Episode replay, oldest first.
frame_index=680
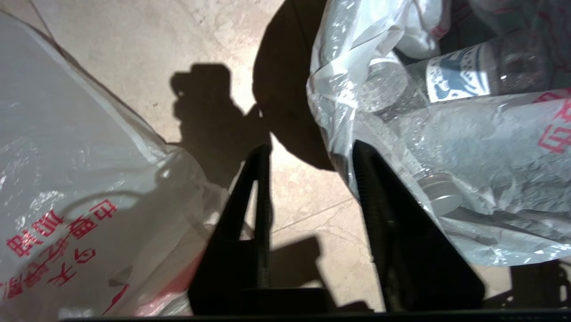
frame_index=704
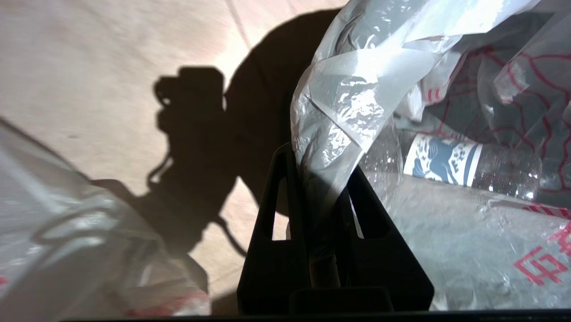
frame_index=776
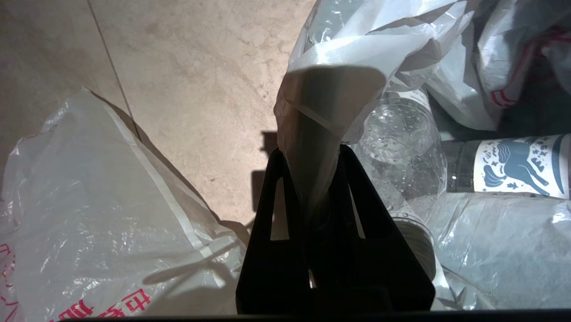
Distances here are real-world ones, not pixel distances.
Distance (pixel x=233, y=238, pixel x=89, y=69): 0.31 m
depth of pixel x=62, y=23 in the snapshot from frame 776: 0.42 m
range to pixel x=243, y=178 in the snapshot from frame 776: 0.37 m
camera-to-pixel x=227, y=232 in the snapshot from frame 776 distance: 0.33 m
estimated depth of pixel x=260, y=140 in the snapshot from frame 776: 0.37 m
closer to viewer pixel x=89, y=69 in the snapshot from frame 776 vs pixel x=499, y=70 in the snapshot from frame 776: pixel x=499, y=70 in the snapshot from frame 776
